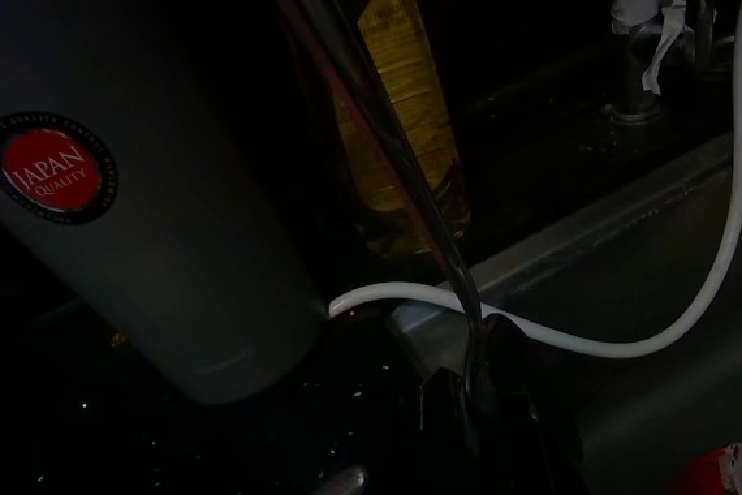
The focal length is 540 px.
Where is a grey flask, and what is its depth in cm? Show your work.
Pixel: (151, 196)
Opposite edges: (29, 249), (231, 140)
Size in the image = sqrt((231 - 29)**2 + (249 - 140)**2) = 230 px
Real size ~ 10.8 cm
Depth = focal length * real size / size in the image = 540 * 10.8 / 230 = 25.4 cm
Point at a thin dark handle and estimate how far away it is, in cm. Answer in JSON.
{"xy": [385, 145], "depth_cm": 6.6}
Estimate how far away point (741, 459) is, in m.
0.38
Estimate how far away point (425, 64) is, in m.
0.33
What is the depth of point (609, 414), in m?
0.44
